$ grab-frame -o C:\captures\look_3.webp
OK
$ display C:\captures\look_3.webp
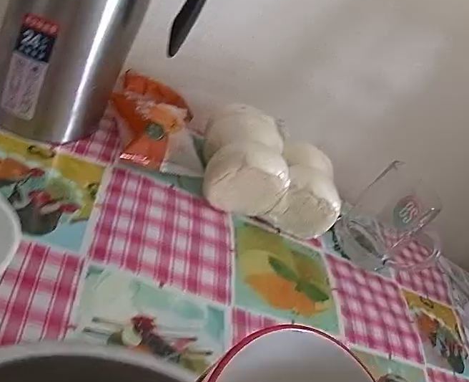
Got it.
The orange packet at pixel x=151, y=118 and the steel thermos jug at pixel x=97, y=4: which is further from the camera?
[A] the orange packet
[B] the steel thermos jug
A
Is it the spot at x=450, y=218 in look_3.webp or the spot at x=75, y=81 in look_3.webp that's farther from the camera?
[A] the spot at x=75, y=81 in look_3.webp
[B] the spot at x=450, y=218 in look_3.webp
B
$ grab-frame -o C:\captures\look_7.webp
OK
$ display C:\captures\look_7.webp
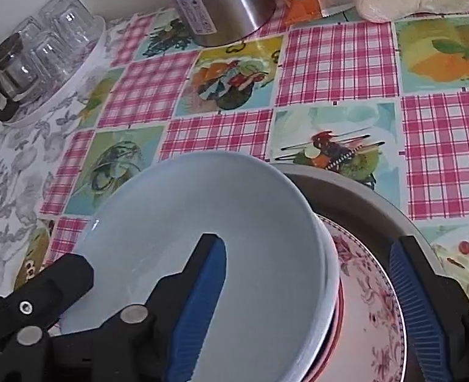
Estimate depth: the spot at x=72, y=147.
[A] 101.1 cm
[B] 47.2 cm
B
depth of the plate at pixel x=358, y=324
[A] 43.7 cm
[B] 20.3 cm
B
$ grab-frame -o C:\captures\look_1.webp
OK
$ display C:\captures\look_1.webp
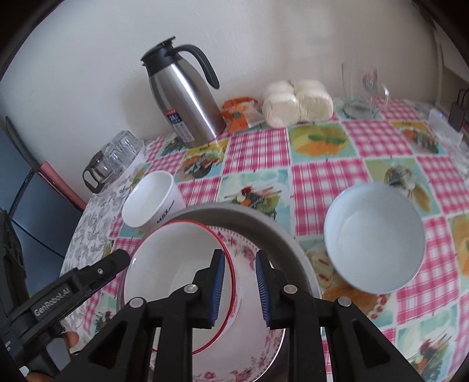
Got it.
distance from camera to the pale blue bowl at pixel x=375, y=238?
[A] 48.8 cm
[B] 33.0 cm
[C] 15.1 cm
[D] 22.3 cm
C
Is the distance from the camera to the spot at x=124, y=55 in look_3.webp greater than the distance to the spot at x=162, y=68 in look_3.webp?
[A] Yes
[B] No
B
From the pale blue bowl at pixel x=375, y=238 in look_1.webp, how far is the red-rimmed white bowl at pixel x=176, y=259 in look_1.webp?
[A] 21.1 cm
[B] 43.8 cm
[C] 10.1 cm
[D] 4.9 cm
A
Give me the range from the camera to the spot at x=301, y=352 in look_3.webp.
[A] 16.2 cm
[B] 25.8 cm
A
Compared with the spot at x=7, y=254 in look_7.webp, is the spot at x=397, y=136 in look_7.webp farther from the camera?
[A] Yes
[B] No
B
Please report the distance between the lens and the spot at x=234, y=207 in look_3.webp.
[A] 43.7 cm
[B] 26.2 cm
A
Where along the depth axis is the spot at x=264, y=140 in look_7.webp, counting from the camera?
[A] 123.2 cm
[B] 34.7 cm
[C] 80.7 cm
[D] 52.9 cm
B
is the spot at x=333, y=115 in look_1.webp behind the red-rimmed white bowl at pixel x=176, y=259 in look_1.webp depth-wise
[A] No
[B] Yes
B
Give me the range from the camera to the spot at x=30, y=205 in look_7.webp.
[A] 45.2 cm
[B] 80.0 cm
A
